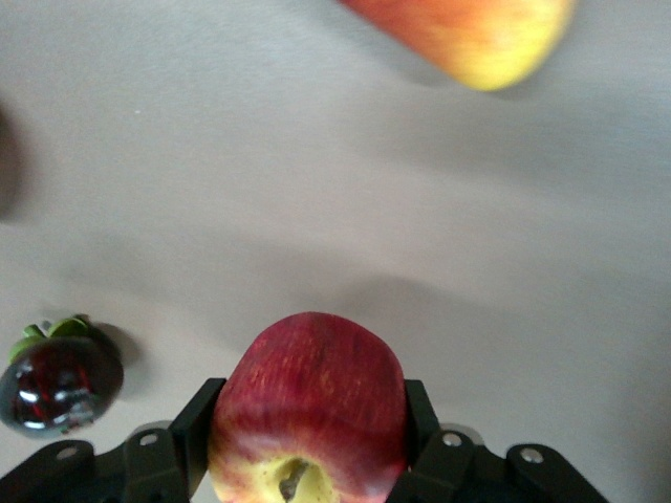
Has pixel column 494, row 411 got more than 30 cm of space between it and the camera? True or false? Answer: false
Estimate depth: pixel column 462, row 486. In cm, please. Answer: about 9.0 cm
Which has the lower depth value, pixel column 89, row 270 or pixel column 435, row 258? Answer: pixel column 435, row 258
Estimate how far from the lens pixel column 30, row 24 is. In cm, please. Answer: about 18.5 cm
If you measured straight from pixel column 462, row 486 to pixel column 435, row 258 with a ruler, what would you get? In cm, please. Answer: about 11.8 cm
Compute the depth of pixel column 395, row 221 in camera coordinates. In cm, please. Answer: about 19.1 cm
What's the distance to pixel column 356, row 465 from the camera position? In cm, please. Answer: about 11.3 cm
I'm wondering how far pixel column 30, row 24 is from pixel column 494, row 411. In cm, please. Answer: about 30.0 cm
